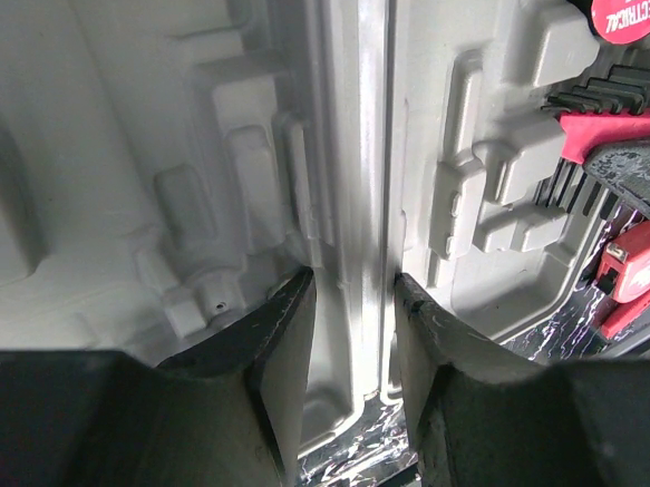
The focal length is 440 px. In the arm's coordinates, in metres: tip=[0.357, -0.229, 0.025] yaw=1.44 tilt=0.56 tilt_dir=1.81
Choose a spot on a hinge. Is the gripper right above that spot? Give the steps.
Hinge: pixel (365, 174)
Where the gripper would land: (352, 279)
Error right in the picture ≈ 0.000 m
Error up in the picture ≈ 0.046 m
Picture right, in the arm's axes = (cos(yaw), sin(yaw)) = (cos(1.44), sin(1.44)) = (0.130, 0.991)
Picture up, in the arm's axes = (-sin(yaw), cos(yaw)) = (-0.991, 0.130)
Move = error right × picture right + error up × picture up = 0.000 × (0.130, 0.991) + 0.046 × (-0.991, 0.130) = (-0.046, 0.006) m
New position = tip + move = (0.357, -0.229) + (-0.046, 0.006) = (0.311, -0.223) m
Length of the move = √((-0.046)² + 0.006²) = 0.046 m
Lined up (within 0.02 m)? 0.046 ≥ 0.02, so no
